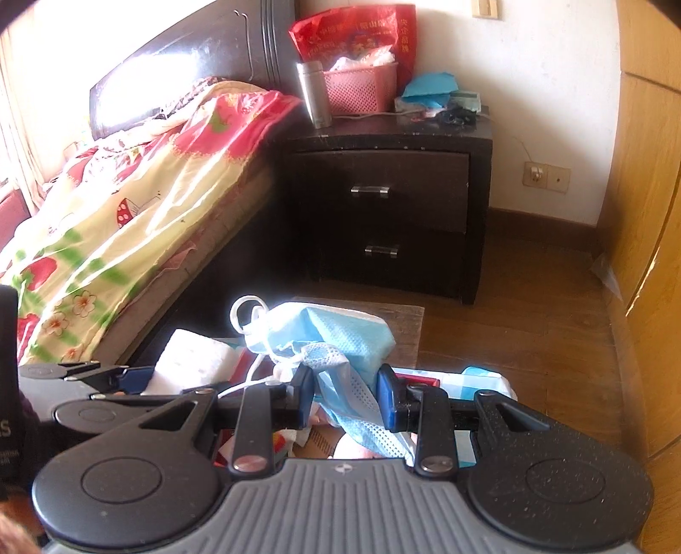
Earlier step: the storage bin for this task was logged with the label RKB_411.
Between the foam block near [191, 362] and the face masks near [340, 336], what's the distance? A rough figure will do.
13 cm
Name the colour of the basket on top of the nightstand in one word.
Pink
Find the depth of the face masks near [340, 336]. A rough figure will do.
13 cm
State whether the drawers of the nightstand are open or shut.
They are shut.
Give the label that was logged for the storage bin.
The storage bin was logged with the label RKB_411.
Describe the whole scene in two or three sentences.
A black gripper is in the foreground of a sunlit bedroom, with a crumpled light blue face mask at its jaws and a pile of assorted items behind it. On the left is a bed with a colourful patterned cover, and beside it a dark nightstand holds a metal flask, a pink basket and a red bag. Wooden cabinet panels run along the right side above a brown floor.
